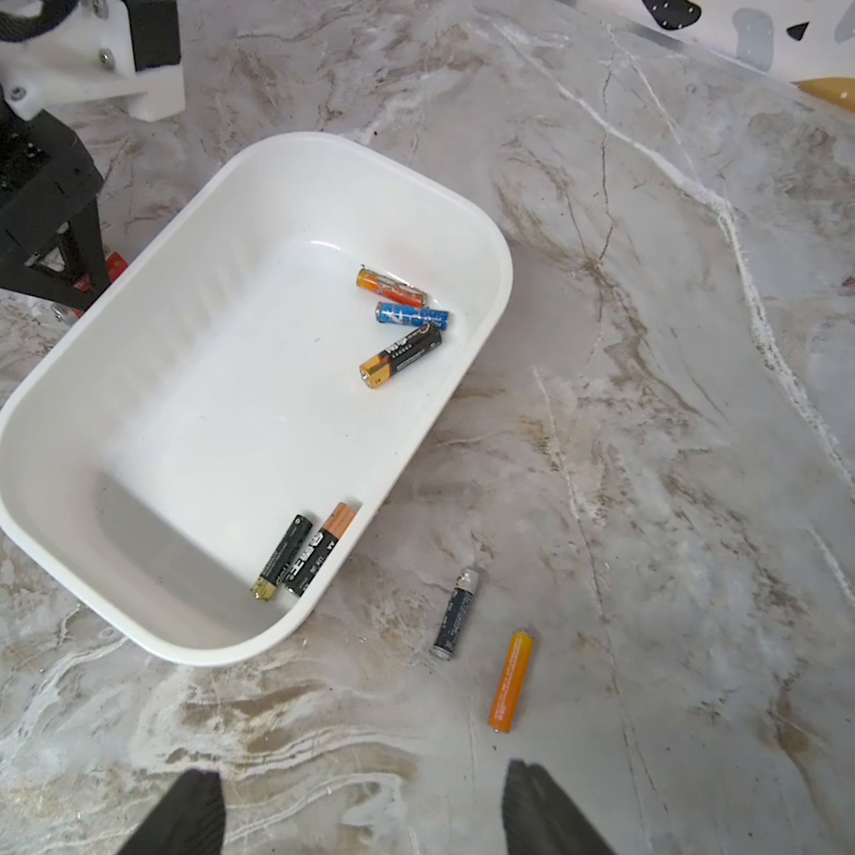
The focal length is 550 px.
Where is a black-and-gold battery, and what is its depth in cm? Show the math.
Position in the image: (423, 339)
Endpoints: (363, 380), (439, 328)
Size in pixels = sqrt((439 - 363)^2 + (380 - 328)^2) = 92 px
True size: about 5.2 cm
Depth = focal length * true size / size in pixels = 550 * 5.2 / 92 = 31.1 cm
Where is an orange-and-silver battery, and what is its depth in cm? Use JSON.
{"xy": [515, 671], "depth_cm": 25.3}
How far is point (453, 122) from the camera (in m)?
0.38
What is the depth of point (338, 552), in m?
0.21
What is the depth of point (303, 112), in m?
0.39
